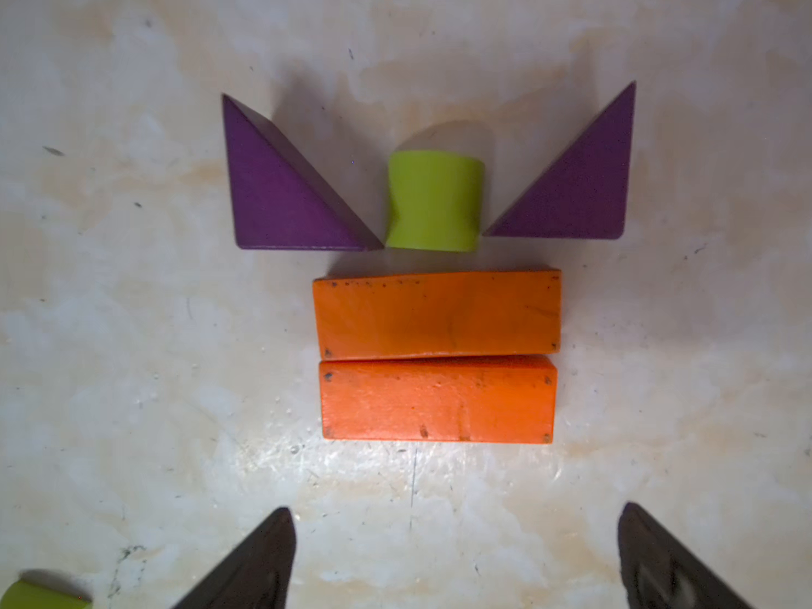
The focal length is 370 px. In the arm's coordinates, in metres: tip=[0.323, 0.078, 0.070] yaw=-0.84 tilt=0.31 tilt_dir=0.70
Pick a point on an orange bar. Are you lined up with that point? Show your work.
Orange bar: at (480, 398)
Spot straight below the gripper: (447, 443)
Error right in the image: about 0.013 m
Error up in the image: about 0.017 m
Image right, in the arm's axes = (cos(yaw), sin(yaw)) = (cos(-0.84), sin(-0.84)) = (0.667, -0.745)
Image up, in the arm's axes = (-sin(yaw), cos(yaw)) = (0.745, 0.667)
Move = error right * image right + error up * image up = 0.013 * (0.667, -0.745) + 0.017 * (0.745, 0.667) = (0.021, 0.002) m
Goal = tip + move = (0.323, 0.078) + (0.021, 0.002) = (0.344, 0.080) m
Distance to move = sqrt(0.021^2 + 0.002^2) = 0.021 m
Lined up (within 0.02 m)? 0.021 >= 0.02, so no
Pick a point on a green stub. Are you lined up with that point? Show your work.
Green stub: at (432, 179)
Spot straight below the gripper: (447, 443)
Error right in the image: about -0.006 m
Error up in the image: about 0.092 m
Image right, in the arm's axes = (cos(yaw), sin(yaw)) = (cos(-0.84), sin(-0.84)) = (0.667, -0.745)
Image up, in the arm's axes = (-sin(yaw), cos(yaw)) = (0.745, 0.667)
Move = error right * image right + error up * image up = -0.006 * (0.667, -0.745) + 0.092 * (0.745, 0.667) = (0.065, 0.066) m
Goal = tip + move = (0.323, 0.078) + (0.065, 0.066) = (0.388, 0.144) m
Distance to move = sqrt(0.065^2 + 0.066^2) = 0.093 m
Lined up (within 0.02 m)? 0.093 >= 0.02, so no
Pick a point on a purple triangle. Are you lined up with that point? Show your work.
Purple triangle: at (572, 204)
Spot straight below the gripper: (447, 443)
Error right in the image: about 0.038 m
Error up in the image: about 0.083 m
Image right, in the arm's axes = (cos(yaw), sin(yaw)) = (cos(-0.84), sin(-0.84)) = (0.667, -0.745)
Image up, in the arm's axes = (-sin(yaw), cos(yaw)) = (0.745, 0.667)
Move = error right * image right + error up * image up = 0.038 * (0.667, -0.745) + 0.083 * (0.745, 0.667) = (0.087, 0.027) m
Goal = tip + move = (0.323, 0.078) + (0.087, 0.027) = (0.410, 0.105) m
Distance to move = sqrt(0.087^2 + 0.027^2) = 0.091 m
Lined up (within 0.02 m)? 0.091 >= 0.02, so no
